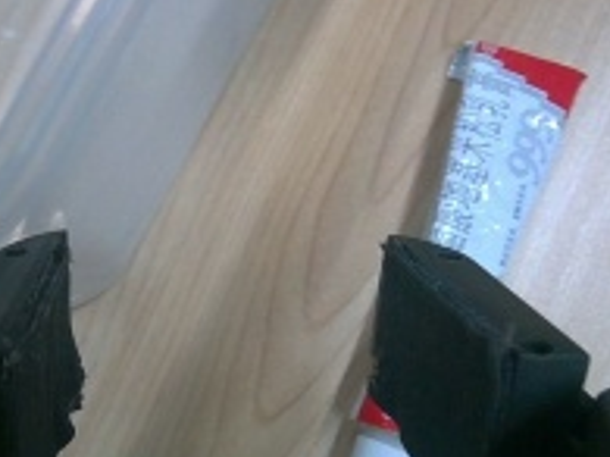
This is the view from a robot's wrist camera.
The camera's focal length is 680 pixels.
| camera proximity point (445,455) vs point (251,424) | point (445,455) |
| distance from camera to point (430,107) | 20.7 centimetres |
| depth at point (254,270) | 19.3 centimetres |
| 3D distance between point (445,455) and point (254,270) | 11.1 centimetres |
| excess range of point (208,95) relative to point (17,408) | 13.5 centimetres |
